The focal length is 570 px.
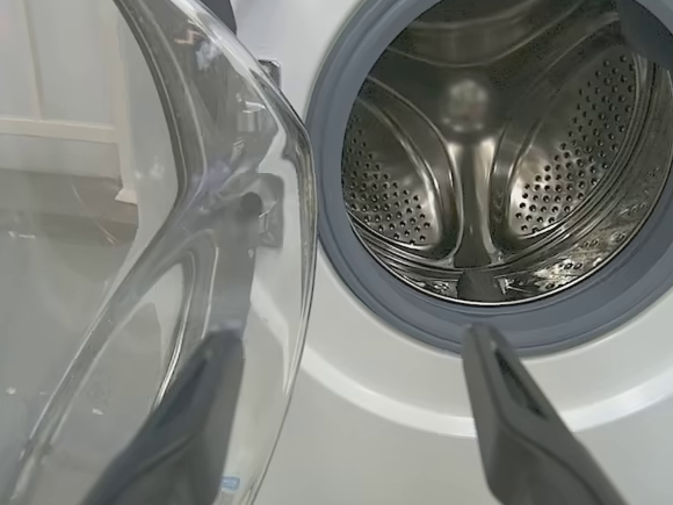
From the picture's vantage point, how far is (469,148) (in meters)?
0.701

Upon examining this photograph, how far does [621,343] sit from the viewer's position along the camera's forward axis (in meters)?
0.471

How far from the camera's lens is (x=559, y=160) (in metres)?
0.688

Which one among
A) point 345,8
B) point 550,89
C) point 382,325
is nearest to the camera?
point 345,8

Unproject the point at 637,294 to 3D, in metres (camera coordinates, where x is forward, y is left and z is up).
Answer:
(0.450, -0.238, -0.034)

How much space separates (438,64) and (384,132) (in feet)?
0.322

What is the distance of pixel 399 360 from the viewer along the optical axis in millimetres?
490

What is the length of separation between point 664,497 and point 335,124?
0.454 metres

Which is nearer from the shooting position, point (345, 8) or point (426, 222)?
point (345, 8)

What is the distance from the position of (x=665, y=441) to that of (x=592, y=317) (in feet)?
0.451

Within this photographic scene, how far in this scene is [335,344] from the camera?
0.483 metres

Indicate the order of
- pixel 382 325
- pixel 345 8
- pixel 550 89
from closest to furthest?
pixel 345 8
pixel 382 325
pixel 550 89

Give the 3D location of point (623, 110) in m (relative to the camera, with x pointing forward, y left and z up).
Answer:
(0.652, -0.331, 0.164)

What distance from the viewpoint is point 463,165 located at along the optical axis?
2.333 feet

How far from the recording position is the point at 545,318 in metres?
0.478

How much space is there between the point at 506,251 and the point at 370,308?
0.334 m

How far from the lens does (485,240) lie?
0.733m

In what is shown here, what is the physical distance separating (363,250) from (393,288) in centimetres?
4.3

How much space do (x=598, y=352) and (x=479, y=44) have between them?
355mm

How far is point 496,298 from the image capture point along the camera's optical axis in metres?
0.506

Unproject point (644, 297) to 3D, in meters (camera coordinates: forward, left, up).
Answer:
(0.449, -0.244, -0.036)

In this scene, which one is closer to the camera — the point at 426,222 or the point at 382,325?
the point at 382,325
